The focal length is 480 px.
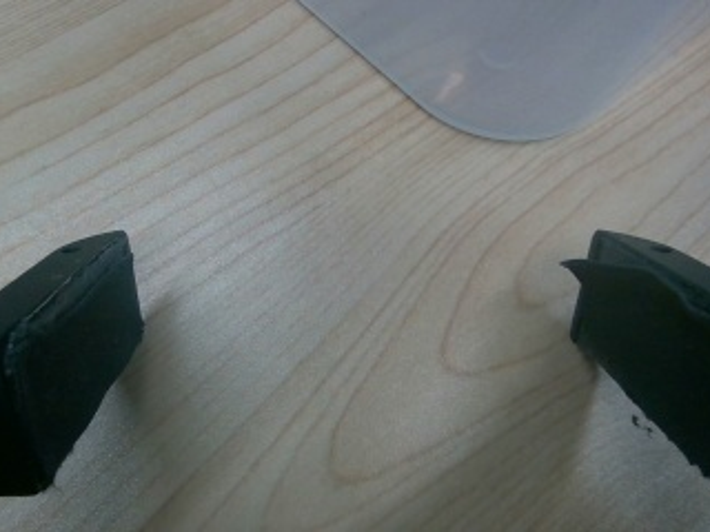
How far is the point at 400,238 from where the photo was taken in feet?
0.366

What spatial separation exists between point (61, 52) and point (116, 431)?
102mm

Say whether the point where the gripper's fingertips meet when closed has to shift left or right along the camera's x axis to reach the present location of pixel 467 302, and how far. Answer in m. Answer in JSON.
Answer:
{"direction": "right", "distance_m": 0.022}

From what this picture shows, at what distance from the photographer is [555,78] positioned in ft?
0.429

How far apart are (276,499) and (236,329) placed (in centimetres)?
3.4

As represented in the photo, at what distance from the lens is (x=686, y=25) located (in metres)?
0.143

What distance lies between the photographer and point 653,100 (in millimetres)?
132

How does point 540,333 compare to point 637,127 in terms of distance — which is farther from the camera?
point 637,127

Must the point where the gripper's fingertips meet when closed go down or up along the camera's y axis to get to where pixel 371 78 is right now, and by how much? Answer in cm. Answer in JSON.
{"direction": "up", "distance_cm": 5.1}

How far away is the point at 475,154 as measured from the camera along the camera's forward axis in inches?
4.78

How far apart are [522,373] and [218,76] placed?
0.103 metres

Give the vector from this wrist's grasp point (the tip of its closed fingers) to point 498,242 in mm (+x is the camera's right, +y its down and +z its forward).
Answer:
(31, -7, 1)

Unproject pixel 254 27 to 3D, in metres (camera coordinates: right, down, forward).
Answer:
(-0.028, -0.066, 0.131)

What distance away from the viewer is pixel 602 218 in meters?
0.118

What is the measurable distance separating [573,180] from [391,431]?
75 millimetres

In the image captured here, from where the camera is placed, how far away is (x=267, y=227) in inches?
4.33

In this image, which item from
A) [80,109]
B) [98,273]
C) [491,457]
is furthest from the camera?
[80,109]

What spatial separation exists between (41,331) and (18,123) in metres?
0.083

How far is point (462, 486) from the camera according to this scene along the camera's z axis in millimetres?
93

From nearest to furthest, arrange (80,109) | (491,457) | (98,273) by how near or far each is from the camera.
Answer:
(98,273) < (491,457) < (80,109)

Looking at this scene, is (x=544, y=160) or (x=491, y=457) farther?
(x=544, y=160)

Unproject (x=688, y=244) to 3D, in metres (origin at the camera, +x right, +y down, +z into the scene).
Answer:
(0.078, -0.005, 0.117)

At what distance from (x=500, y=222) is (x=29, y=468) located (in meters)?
0.101

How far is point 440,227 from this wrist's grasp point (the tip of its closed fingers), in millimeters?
21

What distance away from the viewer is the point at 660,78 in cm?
13.5

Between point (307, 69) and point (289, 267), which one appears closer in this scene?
point (289, 267)

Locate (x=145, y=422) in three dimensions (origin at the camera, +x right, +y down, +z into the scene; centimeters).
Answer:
(-4.2, 3.1, 9.3)
